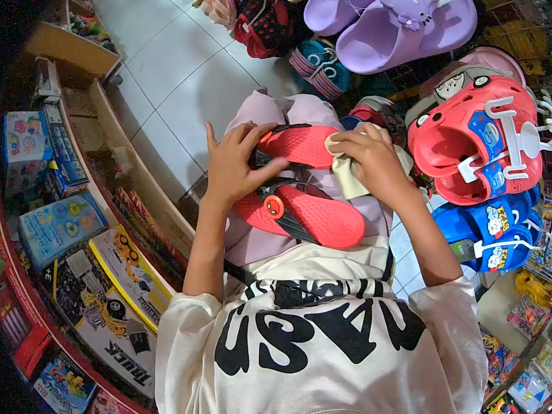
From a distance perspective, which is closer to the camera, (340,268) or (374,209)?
(340,268)

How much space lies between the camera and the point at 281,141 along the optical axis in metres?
0.338

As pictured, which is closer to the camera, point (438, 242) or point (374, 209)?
point (438, 242)

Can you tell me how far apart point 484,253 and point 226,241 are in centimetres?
47.4

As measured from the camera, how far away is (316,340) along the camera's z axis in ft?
0.600

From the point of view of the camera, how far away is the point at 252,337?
0.193 m

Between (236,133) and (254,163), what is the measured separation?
54mm

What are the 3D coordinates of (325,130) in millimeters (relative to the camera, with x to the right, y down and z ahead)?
(79, -127, 329)

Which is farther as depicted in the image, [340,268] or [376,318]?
[340,268]

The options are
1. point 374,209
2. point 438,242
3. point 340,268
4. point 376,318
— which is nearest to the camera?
point 376,318

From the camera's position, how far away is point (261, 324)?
20.7 centimetres

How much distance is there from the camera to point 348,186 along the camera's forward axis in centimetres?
30.4

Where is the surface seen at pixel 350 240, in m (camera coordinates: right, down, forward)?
(0.110, 0.050, 0.299)

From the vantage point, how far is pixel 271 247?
0.353 m

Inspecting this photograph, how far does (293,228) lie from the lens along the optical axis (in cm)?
30.8

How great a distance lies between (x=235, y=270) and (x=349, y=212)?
0.225 meters

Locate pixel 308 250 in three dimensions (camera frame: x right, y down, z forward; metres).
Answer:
(0.054, 0.074, 0.353)

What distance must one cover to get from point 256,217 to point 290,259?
91mm

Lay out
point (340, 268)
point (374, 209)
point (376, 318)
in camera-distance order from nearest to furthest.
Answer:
1. point (376, 318)
2. point (340, 268)
3. point (374, 209)

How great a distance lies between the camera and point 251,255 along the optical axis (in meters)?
0.355

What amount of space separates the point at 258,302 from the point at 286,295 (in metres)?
0.039

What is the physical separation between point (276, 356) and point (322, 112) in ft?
1.230

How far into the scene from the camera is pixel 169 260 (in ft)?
1.886
